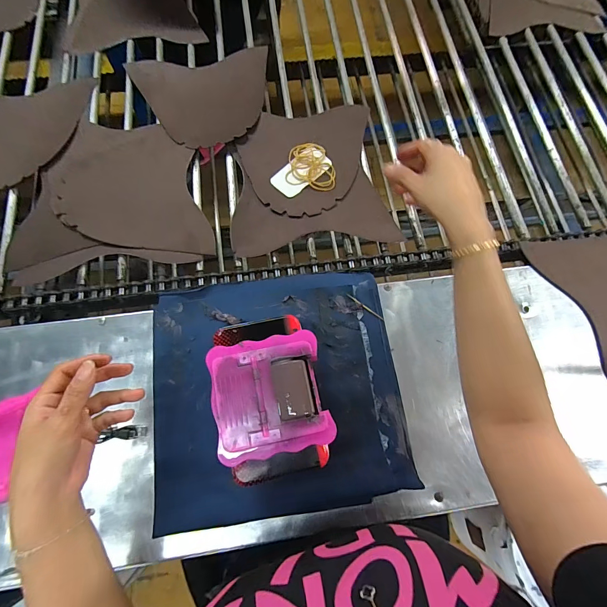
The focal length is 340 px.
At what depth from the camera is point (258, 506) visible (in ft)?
1.299

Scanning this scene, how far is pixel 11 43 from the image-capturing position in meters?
0.640

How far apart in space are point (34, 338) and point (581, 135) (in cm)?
94.2

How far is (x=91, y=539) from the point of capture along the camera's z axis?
30.9cm

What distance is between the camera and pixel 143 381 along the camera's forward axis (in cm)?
44.3

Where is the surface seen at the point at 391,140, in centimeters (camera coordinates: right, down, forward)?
(15.7, -28.9, 61.1)

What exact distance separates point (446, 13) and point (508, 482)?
0.869 metres

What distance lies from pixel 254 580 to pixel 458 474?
28.4 cm

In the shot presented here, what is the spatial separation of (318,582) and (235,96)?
69.6cm

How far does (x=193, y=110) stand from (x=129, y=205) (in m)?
0.216

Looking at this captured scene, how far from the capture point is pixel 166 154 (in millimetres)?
565

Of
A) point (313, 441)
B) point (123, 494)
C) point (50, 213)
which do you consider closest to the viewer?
point (313, 441)

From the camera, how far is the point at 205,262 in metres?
0.520

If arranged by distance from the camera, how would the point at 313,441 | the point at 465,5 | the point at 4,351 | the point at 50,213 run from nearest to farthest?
1. the point at 313,441
2. the point at 4,351
3. the point at 50,213
4. the point at 465,5

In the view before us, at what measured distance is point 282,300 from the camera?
48.0 cm

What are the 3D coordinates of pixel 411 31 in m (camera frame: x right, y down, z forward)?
(0.220, -0.555, 0.701)

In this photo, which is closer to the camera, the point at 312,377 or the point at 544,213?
the point at 312,377

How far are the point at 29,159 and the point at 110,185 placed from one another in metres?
0.191

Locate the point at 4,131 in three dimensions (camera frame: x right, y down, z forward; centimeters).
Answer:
(-50.3, -28.9, 57.8)

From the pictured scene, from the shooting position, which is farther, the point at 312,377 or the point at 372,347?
the point at 372,347

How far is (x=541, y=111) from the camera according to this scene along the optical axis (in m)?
0.654

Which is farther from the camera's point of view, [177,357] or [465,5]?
[465,5]

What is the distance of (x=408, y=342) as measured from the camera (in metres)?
0.477
